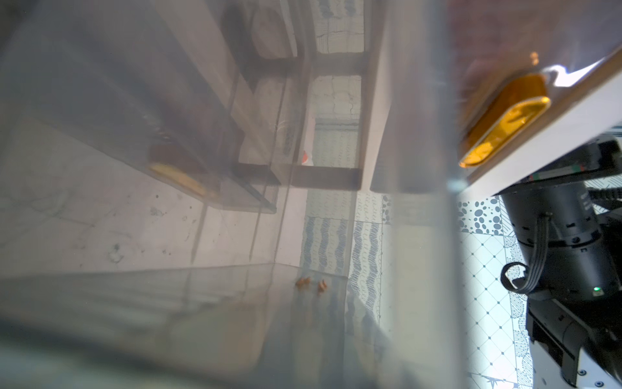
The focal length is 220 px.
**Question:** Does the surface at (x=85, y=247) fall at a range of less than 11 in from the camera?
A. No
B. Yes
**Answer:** B.

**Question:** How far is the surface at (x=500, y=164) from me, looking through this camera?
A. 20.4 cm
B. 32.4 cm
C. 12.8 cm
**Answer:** C.

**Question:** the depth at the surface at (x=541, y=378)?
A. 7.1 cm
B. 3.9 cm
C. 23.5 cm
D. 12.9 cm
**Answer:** C.

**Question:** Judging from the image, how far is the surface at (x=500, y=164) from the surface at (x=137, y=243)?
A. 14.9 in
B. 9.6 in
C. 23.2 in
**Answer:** B.

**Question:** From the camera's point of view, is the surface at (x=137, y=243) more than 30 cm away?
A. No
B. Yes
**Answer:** A.

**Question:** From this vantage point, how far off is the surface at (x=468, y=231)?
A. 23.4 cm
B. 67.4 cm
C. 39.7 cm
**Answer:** B.

